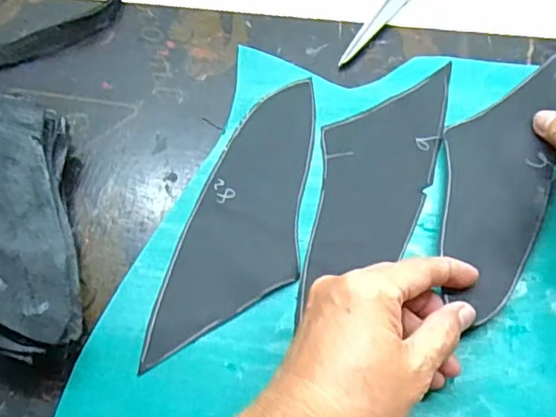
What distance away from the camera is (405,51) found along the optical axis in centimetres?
41.3

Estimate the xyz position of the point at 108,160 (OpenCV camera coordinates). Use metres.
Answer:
(-0.107, -0.031, 0.375)

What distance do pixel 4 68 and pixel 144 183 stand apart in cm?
12.7

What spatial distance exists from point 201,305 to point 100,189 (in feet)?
0.330

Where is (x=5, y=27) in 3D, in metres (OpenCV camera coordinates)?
(-0.189, -0.126, 0.417)

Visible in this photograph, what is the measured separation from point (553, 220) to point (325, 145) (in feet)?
0.492

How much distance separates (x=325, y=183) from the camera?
36.7cm

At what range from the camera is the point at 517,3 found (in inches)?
16.83

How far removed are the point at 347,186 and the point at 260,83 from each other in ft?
0.310

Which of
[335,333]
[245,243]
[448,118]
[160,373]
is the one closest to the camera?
[335,333]

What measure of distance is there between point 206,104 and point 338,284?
0.174 meters

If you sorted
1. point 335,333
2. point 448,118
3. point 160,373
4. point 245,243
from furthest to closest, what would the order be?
1. point 448,118
2. point 245,243
3. point 160,373
4. point 335,333

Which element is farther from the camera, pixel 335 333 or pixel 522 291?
pixel 522 291

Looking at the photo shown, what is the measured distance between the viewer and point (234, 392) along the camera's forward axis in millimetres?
314

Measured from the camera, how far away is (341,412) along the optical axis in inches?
9.76

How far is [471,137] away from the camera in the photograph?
36.8 cm

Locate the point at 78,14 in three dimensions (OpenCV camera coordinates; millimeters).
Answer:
(-140, -137, 420)

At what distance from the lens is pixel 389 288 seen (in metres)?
0.275

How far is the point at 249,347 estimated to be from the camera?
12.78 inches

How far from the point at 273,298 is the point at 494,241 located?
135 mm

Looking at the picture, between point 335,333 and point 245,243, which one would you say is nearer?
point 335,333

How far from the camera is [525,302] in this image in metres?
0.335
